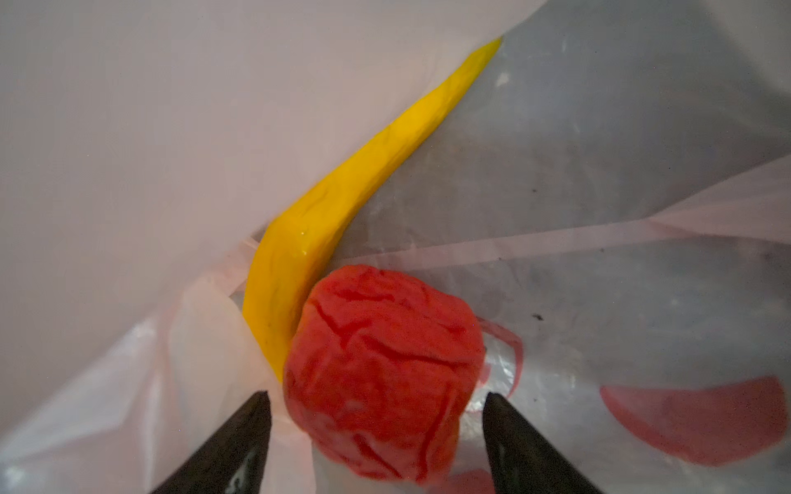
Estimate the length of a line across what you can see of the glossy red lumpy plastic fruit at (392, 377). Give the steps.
Actual span ≈ 5.6 cm
Edges: (291, 346), (467, 401)
Apparent span = √((467 − 291)² + (401 − 346)²) = 184 px
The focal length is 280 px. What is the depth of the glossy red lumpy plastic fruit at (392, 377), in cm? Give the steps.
Depth = focal length × actual span / apparent span = 280 × 5.6 / 184 = 8.5 cm
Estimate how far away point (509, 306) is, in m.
0.13
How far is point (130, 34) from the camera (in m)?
0.16
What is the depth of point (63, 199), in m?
0.18
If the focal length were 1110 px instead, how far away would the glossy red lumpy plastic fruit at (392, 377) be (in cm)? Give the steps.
Depth = focal length × actual span / apparent span = 1110 × 5.6 / 184 = 33.8 cm
